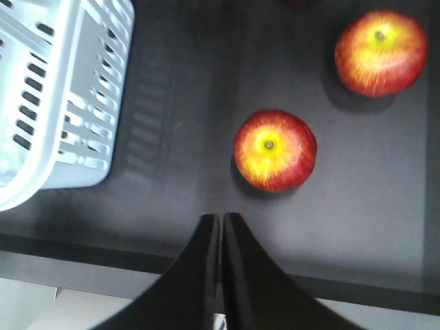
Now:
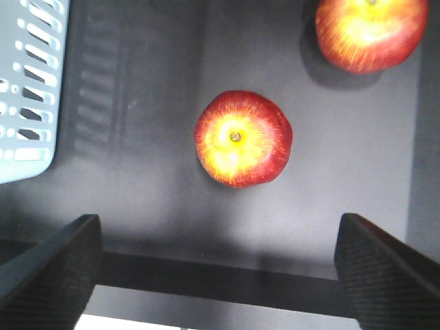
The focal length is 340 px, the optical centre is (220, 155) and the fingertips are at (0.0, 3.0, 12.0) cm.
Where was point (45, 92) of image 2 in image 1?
[108, 114]
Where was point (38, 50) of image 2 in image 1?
[107, 80]
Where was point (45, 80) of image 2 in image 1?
[109, 104]
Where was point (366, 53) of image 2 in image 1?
[377, 78]
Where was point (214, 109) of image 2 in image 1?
[251, 122]
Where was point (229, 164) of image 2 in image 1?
[264, 168]
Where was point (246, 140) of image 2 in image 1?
[278, 148]
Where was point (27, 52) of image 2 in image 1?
[99, 81]
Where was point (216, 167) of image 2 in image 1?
[252, 170]
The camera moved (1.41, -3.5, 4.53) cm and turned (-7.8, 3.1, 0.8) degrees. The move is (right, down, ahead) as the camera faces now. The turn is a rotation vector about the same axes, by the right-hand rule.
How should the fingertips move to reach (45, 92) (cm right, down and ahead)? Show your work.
Same point in image 1: (108, 114)
Lens distortion: small
With the camera's turn undone = (108, 114) rotated by (7.8, -3.1, -0.8) degrees = (83, 66)
Disparity in x = 83 - 45 = 38 px
Pixels from centre = 83 - 220 = -137 px
Depth = (focal length * move right - pixels from centre * move ahead) / disparity = (340 * 1.41 - (-137) * 4.53) / 38 = (479.4 - (-620.61)) / 38 = 1100.01 / 38 = 28.9 cm
Right of the camera ≈ -14.7 cm
Down from the camera ≈ -5.3 cm
From the fingertips = (right, down, depth) - fingertips = (-14.7, -5.3, 28.9) - (0.0, 3.0, 12.0) = (-14.7, -8.3, 16.9) cm
Would the fingertips close on that exact spot? no
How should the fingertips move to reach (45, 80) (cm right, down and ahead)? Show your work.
Same point in image 1: (109, 104)
Lens distortion: small
With the camera's turn undone = (109, 104) rotated by (7.8, -3.1, -0.8) degrees = (83, 56)
Disparity in x = 83 - 45 = 38 px
Pixels from centre = 83 - 220 = -137 px
Depth = (focal length * move right - pixels from centre * move ahead) / disparity = (340 * 1.41 - (-137) * 4.53) / 38 = (479.4 - (-620.61)) / 38 = 1100.01 / 38 = 28.9 cm
Right of the camera ≈ -14.7 cm
Down from the camera ≈ -6.3 cm
From the fingertips = (right, down, depth) - fingertips = (-14.7, -6.3, 28.9) - (0.0, 3.0, 12.0) = (-14.7, -9.3, 16.9) cm
Would the fingertips close on that exact spot? no
